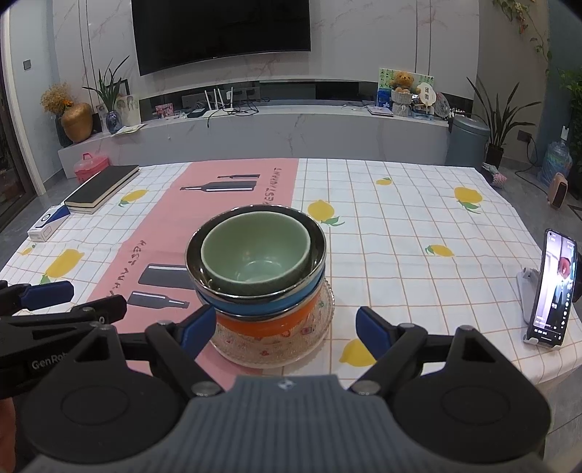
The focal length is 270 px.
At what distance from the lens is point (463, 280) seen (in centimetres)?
33.8

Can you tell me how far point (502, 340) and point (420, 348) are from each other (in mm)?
305

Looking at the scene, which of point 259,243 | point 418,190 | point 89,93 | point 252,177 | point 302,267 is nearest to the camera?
point 302,267

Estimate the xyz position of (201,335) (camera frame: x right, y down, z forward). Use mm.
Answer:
(-37, 39, 110)

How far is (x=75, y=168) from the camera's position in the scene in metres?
1.644

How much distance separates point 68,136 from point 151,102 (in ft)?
2.827

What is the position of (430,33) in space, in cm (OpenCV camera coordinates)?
(92.2, -136.6, 117.4)

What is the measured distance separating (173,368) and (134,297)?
13.32 inches

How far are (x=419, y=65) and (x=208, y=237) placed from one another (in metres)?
1.856

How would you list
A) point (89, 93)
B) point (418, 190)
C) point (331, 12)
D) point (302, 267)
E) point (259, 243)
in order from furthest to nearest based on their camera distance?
point (89, 93) → point (331, 12) → point (418, 190) → point (259, 243) → point (302, 267)

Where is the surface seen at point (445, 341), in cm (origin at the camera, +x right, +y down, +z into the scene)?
(5.6, 3.4, 8.1)

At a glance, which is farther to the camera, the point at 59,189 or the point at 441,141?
the point at 59,189

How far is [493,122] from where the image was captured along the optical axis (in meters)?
1.293

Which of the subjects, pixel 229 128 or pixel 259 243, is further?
pixel 229 128

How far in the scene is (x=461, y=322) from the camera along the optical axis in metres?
0.286

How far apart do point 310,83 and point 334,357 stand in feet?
5.866

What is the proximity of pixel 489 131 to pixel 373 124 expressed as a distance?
71.3 centimetres

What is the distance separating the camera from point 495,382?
4.8 centimetres

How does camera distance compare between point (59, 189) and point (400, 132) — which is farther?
point (59, 189)

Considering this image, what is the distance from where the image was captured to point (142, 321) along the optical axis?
1.016 feet

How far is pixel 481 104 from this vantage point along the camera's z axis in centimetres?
136.6

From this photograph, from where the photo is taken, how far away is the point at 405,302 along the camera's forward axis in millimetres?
320

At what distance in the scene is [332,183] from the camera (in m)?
0.560
